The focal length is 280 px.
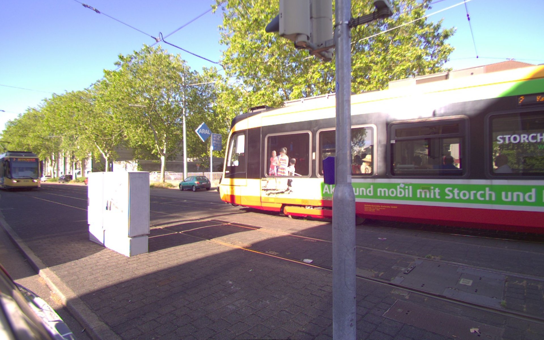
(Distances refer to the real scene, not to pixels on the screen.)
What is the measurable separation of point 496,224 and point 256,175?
232 inches

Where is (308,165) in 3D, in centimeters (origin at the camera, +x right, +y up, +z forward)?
(109, 8, 768)

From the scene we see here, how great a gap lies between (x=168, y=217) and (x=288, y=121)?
15.8 feet

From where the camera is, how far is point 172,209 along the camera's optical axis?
1110cm

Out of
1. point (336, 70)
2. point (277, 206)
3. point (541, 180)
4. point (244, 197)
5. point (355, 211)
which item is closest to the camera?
point (336, 70)

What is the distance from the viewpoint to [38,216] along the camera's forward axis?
966 cm

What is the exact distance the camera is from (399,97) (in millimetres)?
6408

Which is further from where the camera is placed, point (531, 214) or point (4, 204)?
point (4, 204)

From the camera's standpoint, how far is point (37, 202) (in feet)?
49.2

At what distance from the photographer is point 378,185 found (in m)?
6.59

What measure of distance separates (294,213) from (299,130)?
2.39 meters

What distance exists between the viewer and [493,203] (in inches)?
213

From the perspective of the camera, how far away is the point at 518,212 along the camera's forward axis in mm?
5210

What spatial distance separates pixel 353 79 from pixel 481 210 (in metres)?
5.33

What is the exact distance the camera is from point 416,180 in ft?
20.1

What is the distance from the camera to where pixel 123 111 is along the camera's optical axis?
3042cm

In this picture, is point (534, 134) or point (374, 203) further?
point (374, 203)

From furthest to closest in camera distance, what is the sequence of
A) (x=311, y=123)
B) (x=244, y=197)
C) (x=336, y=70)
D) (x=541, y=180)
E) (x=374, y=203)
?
(x=244, y=197)
(x=311, y=123)
(x=374, y=203)
(x=541, y=180)
(x=336, y=70)

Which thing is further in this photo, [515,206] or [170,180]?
[170,180]

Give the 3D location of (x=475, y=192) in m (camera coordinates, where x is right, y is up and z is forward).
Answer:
(4.09, -0.45, 5.56)

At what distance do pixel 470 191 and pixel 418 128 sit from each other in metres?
1.58

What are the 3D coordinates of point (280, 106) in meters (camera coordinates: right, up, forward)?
(0.38, 1.91, 8.90)

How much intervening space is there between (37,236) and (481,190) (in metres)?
9.57
